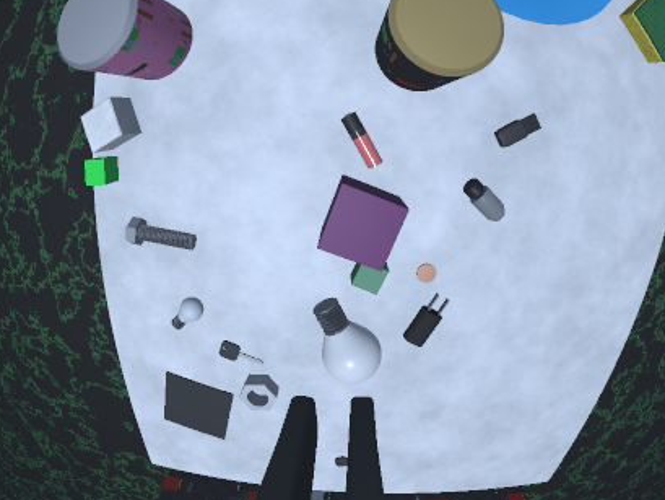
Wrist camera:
Which one is more distant from the lens: the cube near x=363, y=223 or the can near x=438, y=30?

The cube

What's the depth of the charger near x=425, y=323 in this frame?

Approximately 354 mm

Depth reading at the battery near x=361, y=140?

Approximately 304 mm

From the camera, how far is the coin near x=426, y=272?

Approximately 353 mm

How far away from the viewer does the bulb near x=347, y=344 sit?

Approximately 328 mm

